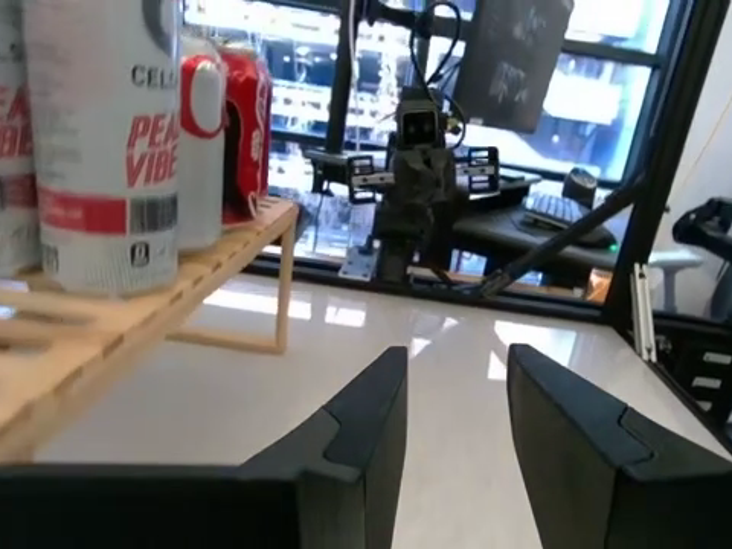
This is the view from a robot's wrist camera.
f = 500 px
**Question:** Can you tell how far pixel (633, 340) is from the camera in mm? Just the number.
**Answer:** 708

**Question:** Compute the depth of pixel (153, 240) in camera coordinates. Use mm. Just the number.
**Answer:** 238

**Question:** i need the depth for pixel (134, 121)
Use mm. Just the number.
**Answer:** 213

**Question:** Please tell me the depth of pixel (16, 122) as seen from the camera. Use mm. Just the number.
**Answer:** 225

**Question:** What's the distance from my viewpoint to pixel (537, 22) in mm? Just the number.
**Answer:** 1155

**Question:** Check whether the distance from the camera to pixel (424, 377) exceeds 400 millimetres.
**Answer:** yes

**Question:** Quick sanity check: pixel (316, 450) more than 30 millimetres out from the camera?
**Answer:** yes

